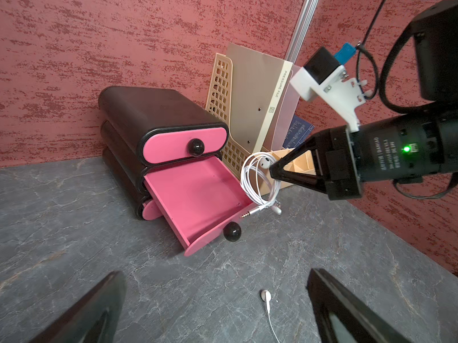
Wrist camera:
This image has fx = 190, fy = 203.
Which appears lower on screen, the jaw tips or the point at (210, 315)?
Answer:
The point at (210, 315).
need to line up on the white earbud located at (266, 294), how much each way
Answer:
Right 3.1 in, down 8.7 in.
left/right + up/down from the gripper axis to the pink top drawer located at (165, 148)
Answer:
Left 3.3 in, down 0.9 in.
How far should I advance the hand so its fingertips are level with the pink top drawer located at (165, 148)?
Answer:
9.2 in.
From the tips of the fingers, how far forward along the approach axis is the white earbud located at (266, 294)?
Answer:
5.1 in.
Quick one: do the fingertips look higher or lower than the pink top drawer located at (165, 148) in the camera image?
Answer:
Lower.
